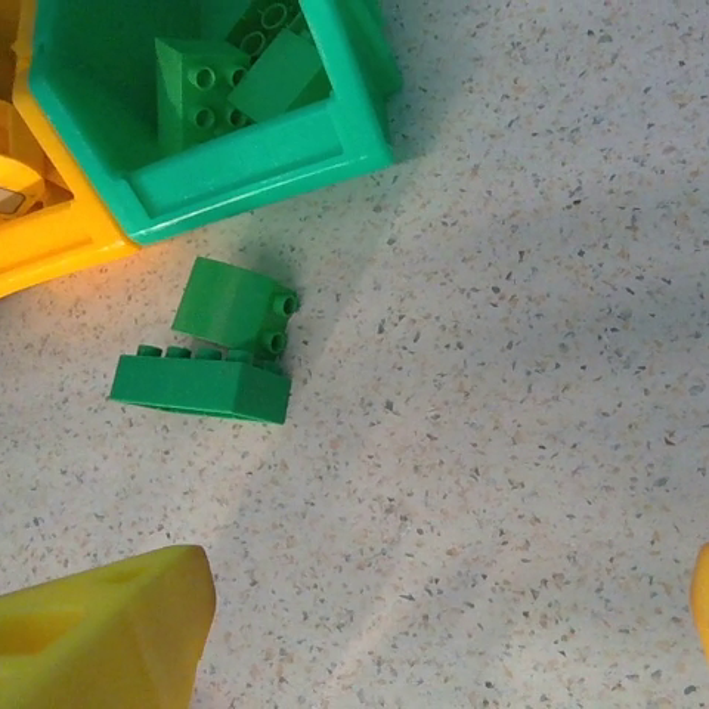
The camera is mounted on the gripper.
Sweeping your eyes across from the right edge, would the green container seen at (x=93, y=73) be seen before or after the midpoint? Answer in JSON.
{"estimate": "after"}
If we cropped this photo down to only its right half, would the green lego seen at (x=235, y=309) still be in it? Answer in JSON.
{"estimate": "no"}
